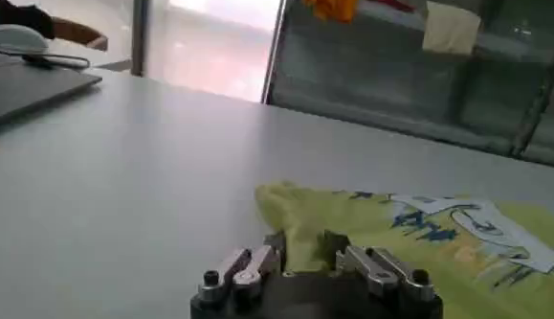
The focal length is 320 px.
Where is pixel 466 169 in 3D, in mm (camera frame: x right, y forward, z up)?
(320, 520, -16)

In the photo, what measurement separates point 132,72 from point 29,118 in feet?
5.01

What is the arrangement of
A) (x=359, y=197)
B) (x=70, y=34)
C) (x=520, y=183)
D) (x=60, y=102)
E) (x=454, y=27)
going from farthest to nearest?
1. (x=70, y=34)
2. (x=454, y=27)
3. (x=520, y=183)
4. (x=60, y=102)
5. (x=359, y=197)

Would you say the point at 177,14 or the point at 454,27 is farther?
the point at 177,14

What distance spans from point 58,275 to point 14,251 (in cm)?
3.1

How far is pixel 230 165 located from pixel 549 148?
1.66 metres

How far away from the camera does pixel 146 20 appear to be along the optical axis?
1627 mm

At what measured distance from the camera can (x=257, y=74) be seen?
1.70 m

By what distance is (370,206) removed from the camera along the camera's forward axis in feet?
0.97

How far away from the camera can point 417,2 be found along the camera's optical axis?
1420 mm

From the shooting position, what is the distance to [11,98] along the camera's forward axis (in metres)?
0.34

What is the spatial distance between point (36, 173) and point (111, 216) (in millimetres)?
80

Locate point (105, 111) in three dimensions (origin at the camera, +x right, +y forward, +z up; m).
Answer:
(-0.215, 0.402, 0.060)

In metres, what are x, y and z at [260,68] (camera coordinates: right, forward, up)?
(-0.085, 1.690, 0.482)

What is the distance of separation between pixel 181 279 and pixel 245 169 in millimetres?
166

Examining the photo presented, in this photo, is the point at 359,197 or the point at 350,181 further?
the point at 350,181

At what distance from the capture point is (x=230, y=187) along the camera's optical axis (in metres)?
0.29

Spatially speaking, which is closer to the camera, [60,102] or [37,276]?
[37,276]

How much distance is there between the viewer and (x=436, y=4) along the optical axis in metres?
1.07

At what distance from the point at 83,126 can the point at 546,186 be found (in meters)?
0.72

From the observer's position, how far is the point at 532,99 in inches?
43.48

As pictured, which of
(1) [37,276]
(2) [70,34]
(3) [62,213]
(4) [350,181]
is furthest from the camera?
(2) [70,34]

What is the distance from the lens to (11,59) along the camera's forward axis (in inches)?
18.72
